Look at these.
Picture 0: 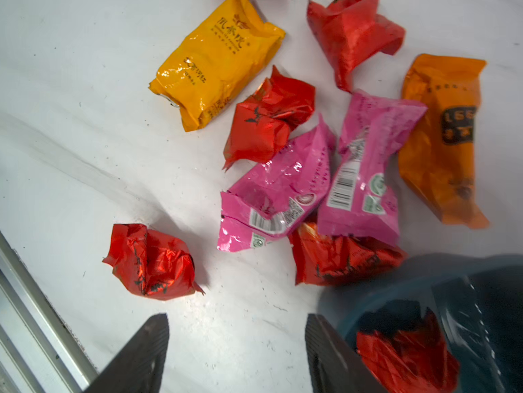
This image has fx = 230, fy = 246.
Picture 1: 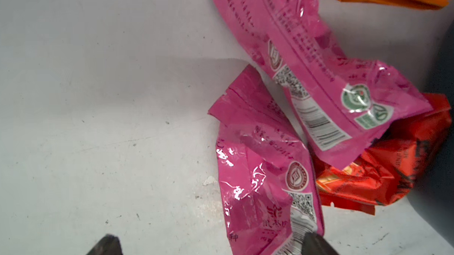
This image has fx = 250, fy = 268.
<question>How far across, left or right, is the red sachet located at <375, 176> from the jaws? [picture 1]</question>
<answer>9.3 centimeters right, roughly.</answer>
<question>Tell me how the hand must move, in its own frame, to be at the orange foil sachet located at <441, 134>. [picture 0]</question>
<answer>To get to the orange foil sachet located at <441, 134>: 15.3 centimeters right, 5.0 centimeters up and 11.3 centimeters forward.</answer>
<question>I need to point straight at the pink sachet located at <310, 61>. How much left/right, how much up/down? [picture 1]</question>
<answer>Approximately 4.9 centimeters right and 5.3 centimeters up.</answer>
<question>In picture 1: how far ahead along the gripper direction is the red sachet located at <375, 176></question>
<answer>The red sachet located at <375, 176> is 3.8 centimeters ahead.</answer>
